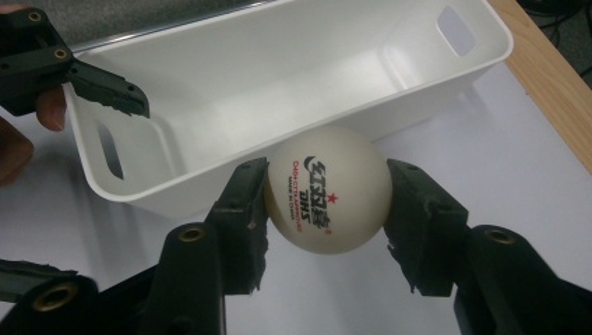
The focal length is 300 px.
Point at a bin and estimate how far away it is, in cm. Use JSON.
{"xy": [293, 77], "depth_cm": 28.7}
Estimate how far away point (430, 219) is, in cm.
7.1
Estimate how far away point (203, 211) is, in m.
0.244
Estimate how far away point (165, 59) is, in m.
0.205
